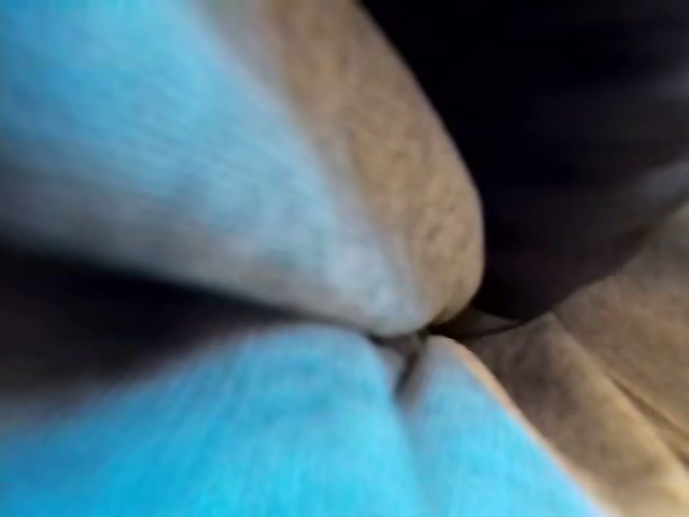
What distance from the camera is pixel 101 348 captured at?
0.048 meters

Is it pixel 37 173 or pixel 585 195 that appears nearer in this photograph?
pixel 37 173

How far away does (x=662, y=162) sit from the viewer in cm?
6.1

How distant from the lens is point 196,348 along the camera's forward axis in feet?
0.164

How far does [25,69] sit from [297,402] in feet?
0.151

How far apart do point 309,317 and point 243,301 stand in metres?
0.011

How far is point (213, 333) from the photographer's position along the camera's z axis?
0.171ft

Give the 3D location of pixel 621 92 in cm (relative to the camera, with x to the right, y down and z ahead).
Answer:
(4.3, -3.0, 5.4)

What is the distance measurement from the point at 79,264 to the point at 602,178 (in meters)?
0.087

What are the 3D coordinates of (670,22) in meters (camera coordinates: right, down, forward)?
(0.050, -0.040, 0.051)

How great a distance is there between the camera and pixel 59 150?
35 mm

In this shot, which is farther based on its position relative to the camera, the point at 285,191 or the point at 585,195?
the point at 585,195

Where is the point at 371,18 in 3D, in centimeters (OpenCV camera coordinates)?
(0.3, -3.9, 5.1)

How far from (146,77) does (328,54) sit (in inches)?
0.95

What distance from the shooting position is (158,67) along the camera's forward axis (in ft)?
0.117

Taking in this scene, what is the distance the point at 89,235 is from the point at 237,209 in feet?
0.057

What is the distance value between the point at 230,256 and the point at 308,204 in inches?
0.51

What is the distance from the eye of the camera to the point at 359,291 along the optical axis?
5.6 centimetres

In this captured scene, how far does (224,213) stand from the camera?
0.043 meters

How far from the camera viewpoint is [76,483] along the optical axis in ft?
0.115
